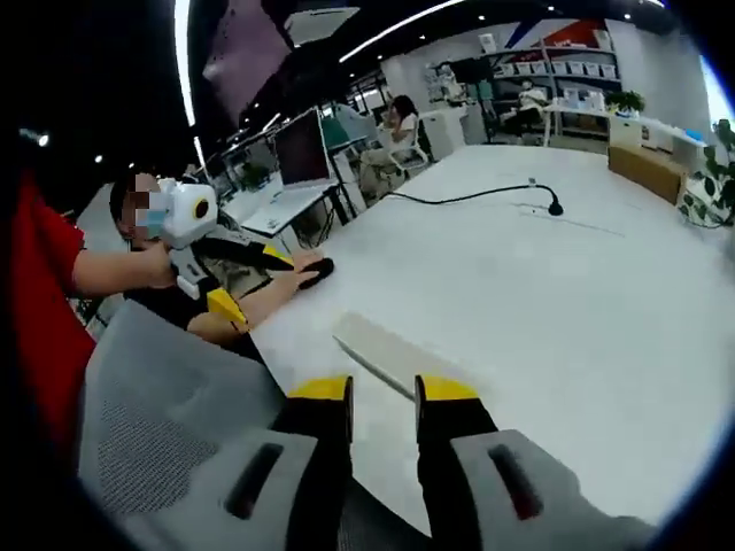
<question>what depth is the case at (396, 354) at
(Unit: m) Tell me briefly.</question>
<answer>The estimated depth of the case at (396, 354) from the camera is 0.320 m.</answer>
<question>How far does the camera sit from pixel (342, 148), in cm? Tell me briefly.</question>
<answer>In this image, the depth of pixel (342, 148) is roughly 179.2 cm.</answer>
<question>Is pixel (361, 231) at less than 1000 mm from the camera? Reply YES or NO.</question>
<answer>YES</answer>
